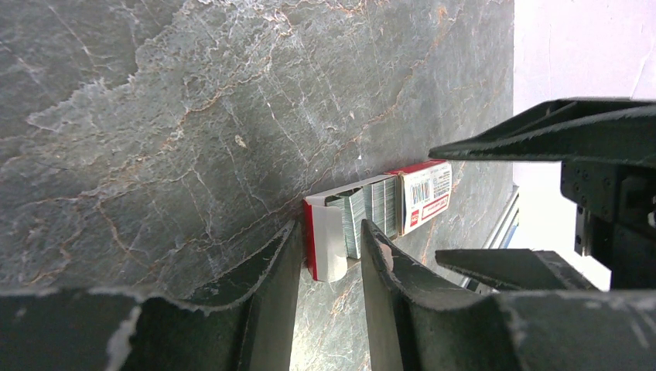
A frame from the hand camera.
the box at (422, 178) offset left or right: right: 5.9 centimeters
TCP to the box at (422, 178) along tool axis: 5.9 centimeters
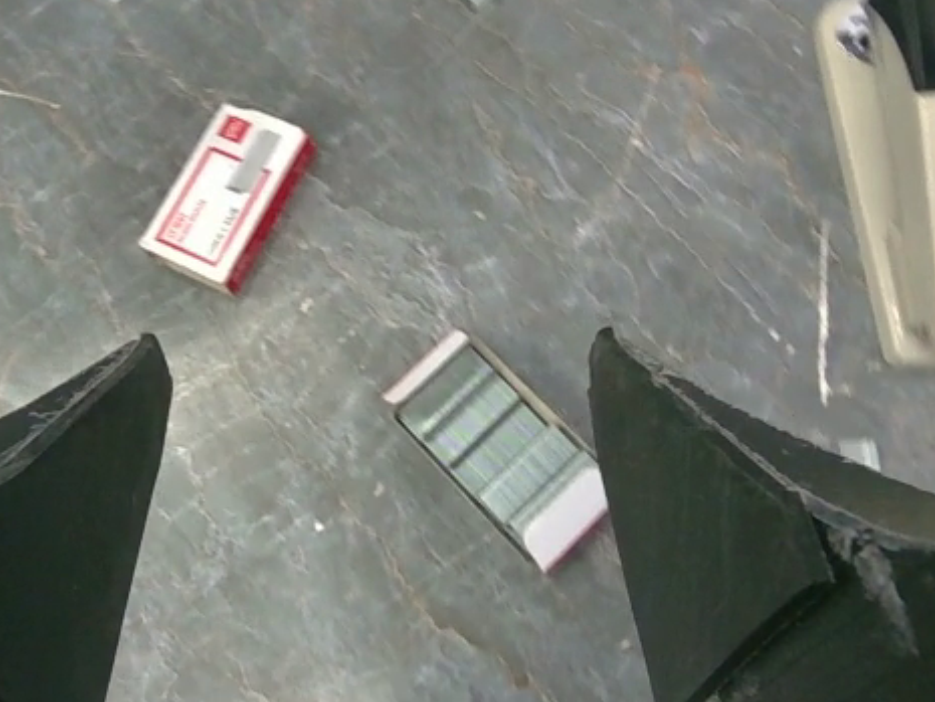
the stapler at (901, 33) offset left or right: right: 17.8 centimeters
TCP to the stapler at (901, 33) along tool axis: 16.5 centimeters
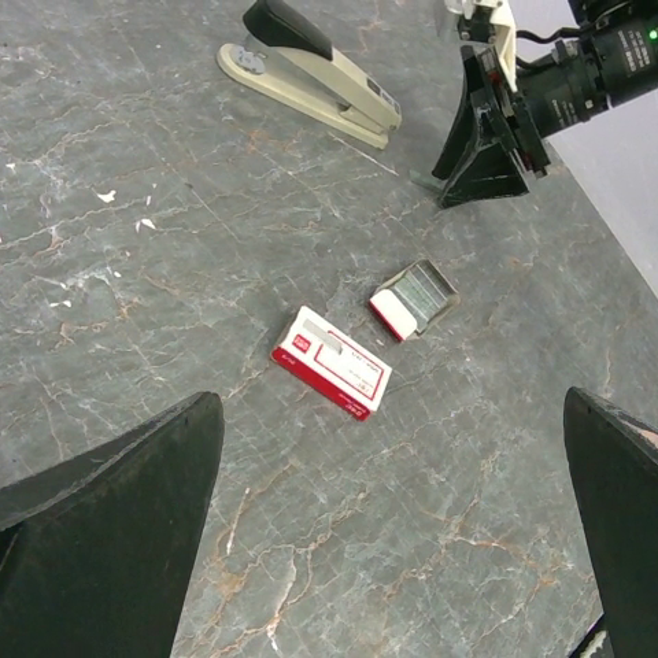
the stapler at (285, 62) offset left or right: left: 8.7 centimeters
TCP to the stapler at (285, 62) along tool axis: 39.4 centimeters
